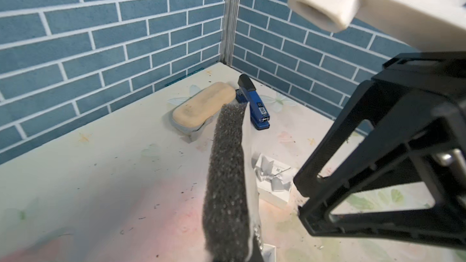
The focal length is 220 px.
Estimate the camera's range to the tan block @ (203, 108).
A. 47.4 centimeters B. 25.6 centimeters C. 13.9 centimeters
A. 47.4 centimeters
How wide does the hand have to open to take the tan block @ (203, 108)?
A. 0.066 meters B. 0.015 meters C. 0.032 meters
A. 0.066 meters
